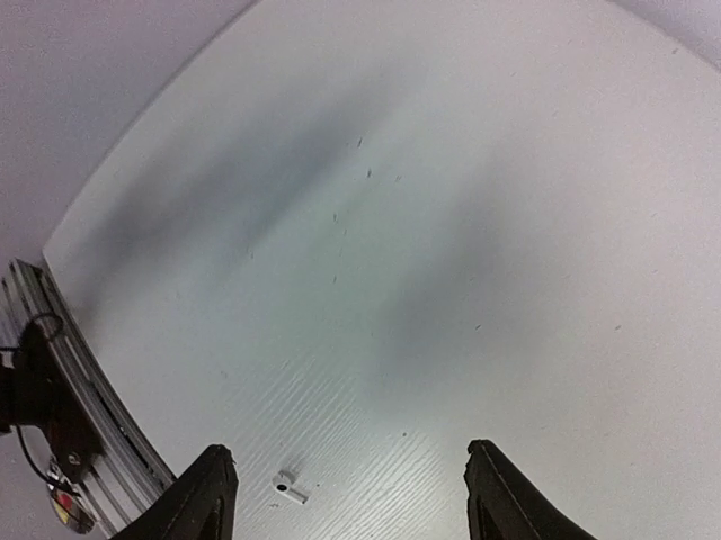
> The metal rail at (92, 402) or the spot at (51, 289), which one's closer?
Of the spot at (51, 289) and the metal rail at (92, 402), the lower depth value goes to the metal rail at (92, 402).
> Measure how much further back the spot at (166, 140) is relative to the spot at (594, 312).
Taking the spot at (594, 312) as the reference, the spot at (166, 140) is farther away by 14.3 cm.
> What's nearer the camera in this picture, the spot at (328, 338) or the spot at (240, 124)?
Checking the spot at (328, 338) against the spot at (240, 124), the one with less depth is the spot at (328, 338).
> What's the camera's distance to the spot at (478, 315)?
The distance between the lens and the spot at (478, 315) is 27.6 cm.
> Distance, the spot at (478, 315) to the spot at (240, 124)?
Taking depth into account, the spot at (478, 315) and the spot at (240, 124) are 29.9 cm apart.
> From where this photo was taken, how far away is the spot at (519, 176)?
From the viewpoint of this photo, the spot at (519, 176) is 29.6 cm away.
